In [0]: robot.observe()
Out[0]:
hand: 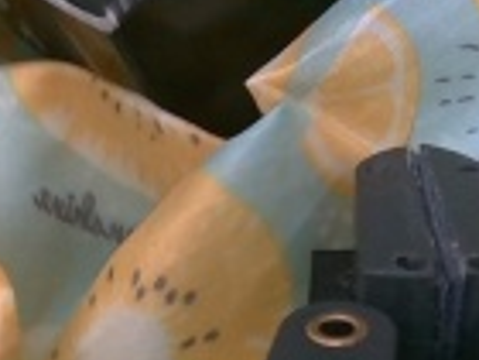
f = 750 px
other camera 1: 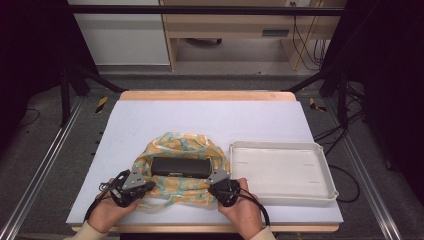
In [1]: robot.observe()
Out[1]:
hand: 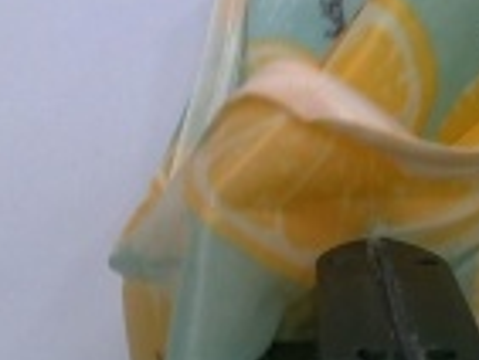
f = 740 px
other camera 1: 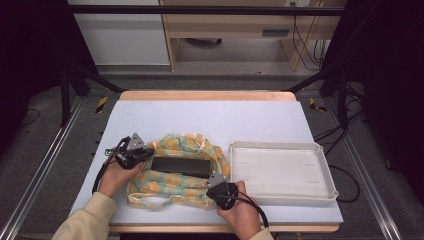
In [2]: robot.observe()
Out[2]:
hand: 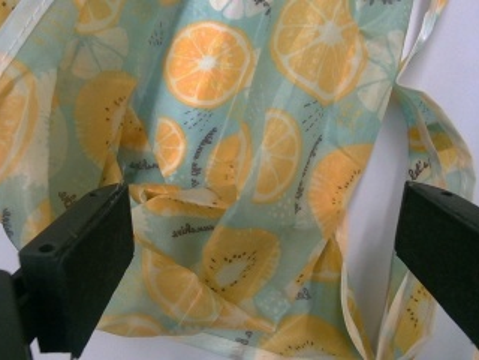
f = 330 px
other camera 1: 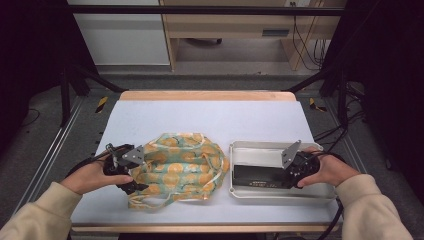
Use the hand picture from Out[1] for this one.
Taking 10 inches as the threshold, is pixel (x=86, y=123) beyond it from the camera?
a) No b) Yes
a
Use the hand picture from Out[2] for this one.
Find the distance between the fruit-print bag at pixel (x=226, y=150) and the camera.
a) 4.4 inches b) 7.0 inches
b
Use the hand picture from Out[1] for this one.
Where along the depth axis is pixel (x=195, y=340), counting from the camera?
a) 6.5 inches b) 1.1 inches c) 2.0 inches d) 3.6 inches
d
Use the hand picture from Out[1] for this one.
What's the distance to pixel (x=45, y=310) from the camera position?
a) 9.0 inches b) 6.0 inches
b
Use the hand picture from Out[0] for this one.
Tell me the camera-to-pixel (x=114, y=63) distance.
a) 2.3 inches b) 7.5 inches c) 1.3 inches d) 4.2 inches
d
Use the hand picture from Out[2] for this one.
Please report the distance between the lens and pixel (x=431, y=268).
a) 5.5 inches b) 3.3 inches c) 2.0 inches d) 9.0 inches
b
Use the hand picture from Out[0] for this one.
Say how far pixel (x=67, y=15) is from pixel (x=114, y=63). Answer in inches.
0.3 inches.
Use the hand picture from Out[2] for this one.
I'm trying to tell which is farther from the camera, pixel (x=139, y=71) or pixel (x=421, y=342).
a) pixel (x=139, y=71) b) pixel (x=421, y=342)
a
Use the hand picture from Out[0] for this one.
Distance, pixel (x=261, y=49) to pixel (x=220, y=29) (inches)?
0.4 inches.
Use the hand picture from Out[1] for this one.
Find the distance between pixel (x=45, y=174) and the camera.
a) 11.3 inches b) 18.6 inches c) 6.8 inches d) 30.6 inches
c
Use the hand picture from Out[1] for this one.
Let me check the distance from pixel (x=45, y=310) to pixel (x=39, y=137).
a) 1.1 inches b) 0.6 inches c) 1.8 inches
c
